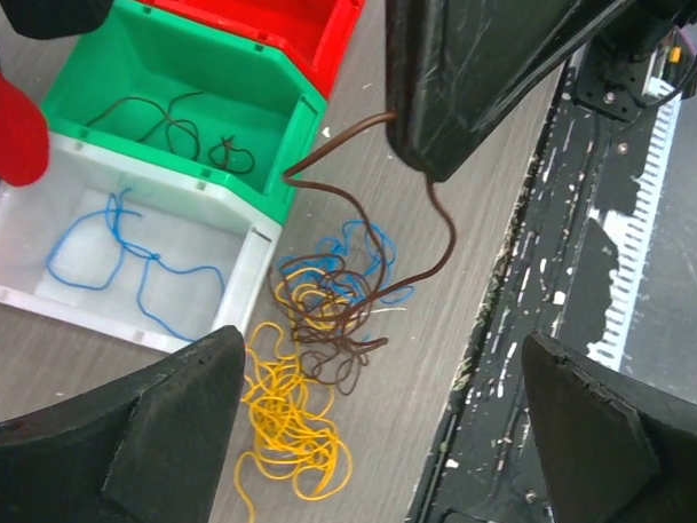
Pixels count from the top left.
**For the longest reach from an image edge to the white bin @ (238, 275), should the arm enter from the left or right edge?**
right

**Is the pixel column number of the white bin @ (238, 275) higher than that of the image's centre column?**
no

